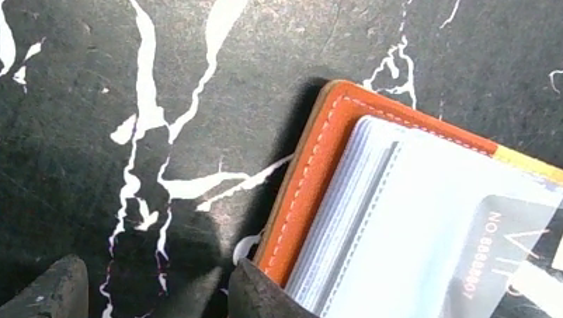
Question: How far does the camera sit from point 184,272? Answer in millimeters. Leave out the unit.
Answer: 154

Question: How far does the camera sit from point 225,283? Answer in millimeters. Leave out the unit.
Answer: 159

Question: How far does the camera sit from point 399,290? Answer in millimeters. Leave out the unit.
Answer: 168

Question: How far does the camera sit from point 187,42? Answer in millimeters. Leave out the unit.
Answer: 140

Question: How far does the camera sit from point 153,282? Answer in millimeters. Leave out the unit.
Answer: 151

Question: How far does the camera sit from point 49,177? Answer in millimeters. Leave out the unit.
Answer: 134

